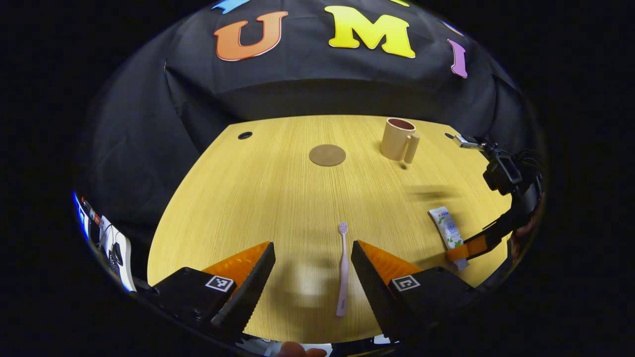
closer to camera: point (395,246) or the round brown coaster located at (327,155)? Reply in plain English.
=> Point (395,246) is closer to the camera.
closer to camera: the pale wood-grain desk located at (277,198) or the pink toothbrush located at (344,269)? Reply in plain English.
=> The pink toothbrush is closer to the camera.
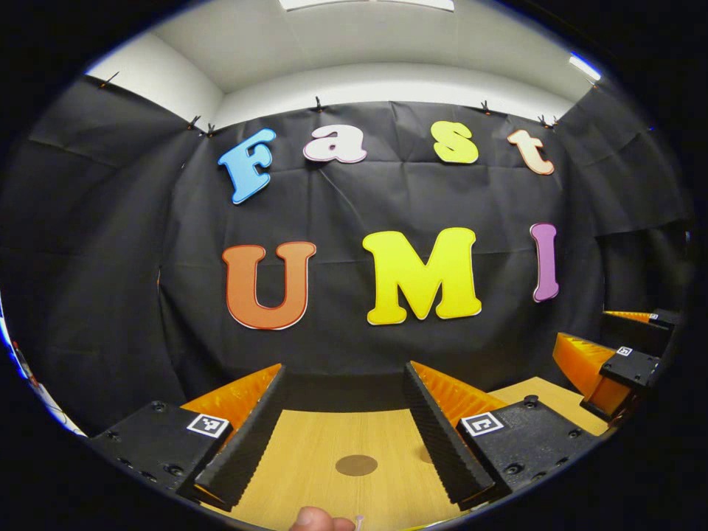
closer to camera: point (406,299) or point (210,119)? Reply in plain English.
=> Point (406,299) is closer to the camera.
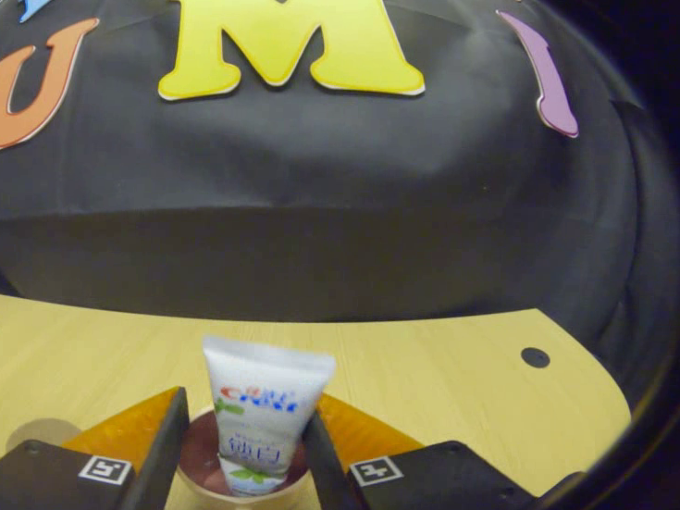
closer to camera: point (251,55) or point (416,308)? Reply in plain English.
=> Point (251,55) is closer to the camera.
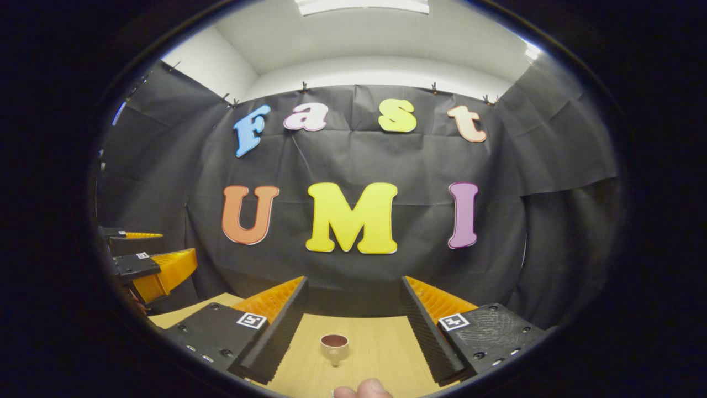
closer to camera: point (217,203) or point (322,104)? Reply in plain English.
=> Point (217,203) is closer to the camera.
